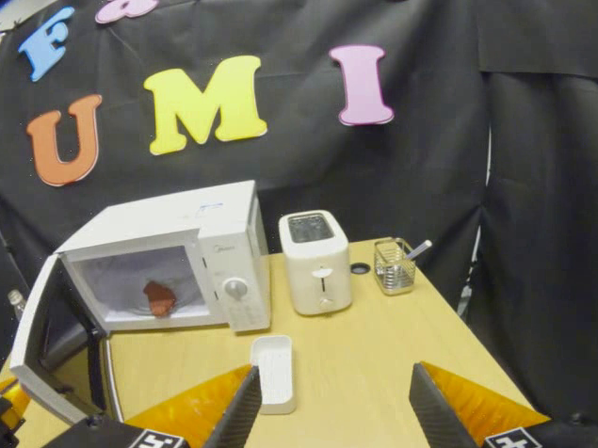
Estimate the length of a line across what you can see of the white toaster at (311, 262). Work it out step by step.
True size ≈ 12.0 cm
Opposite edges: (286, 267), (349, 255)
Size in the image = sqrt((349 - 286)^2 + (267 - 255)^2) = 64 px
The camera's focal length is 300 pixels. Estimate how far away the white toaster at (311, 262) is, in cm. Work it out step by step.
Depth = focal length * true size / size in the image = 300 * 12.0 / 64 = 56.2 cm
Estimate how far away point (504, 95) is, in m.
0.671
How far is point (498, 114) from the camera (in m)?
0.731
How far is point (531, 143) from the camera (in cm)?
64.1
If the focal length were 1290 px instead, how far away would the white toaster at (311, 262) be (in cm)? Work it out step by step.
Depth = focal length * true size / size in the image = 1290 * 12.0 / 64 = 241.9 cm
